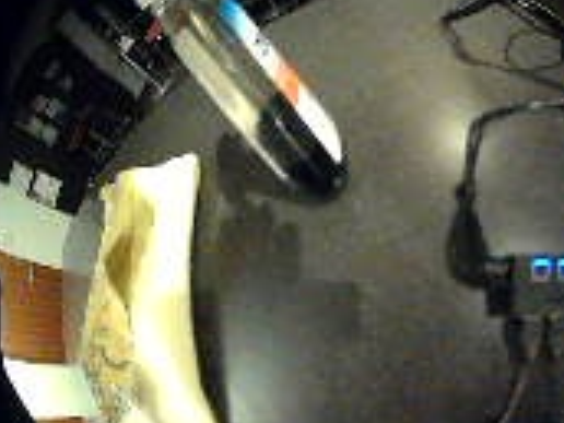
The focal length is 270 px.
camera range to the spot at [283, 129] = 16cm
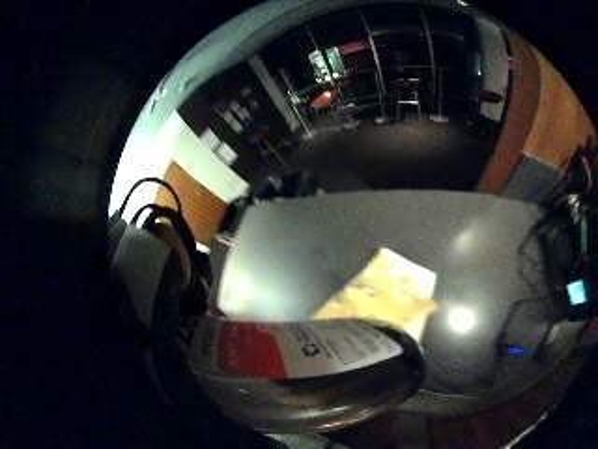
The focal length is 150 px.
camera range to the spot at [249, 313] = 46cm
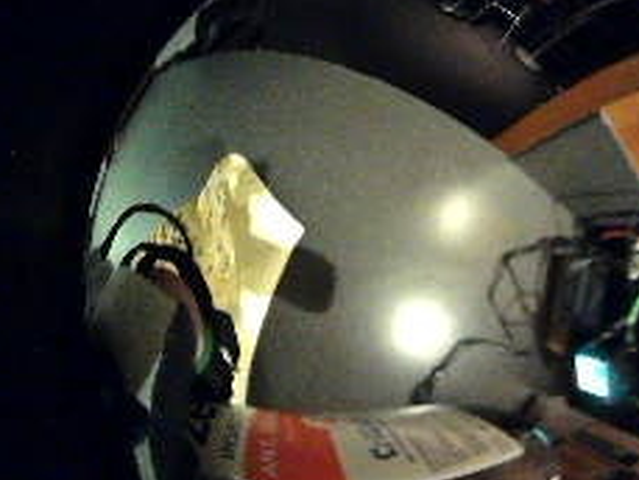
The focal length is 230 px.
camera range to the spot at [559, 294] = 24cm
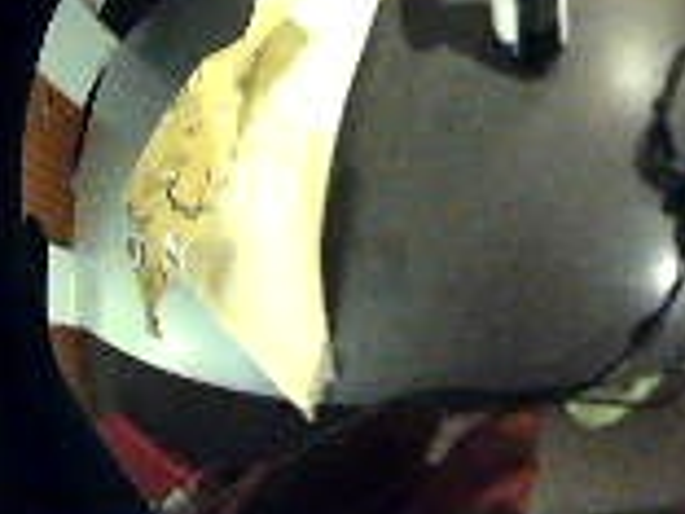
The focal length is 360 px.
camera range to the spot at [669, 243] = 17cm
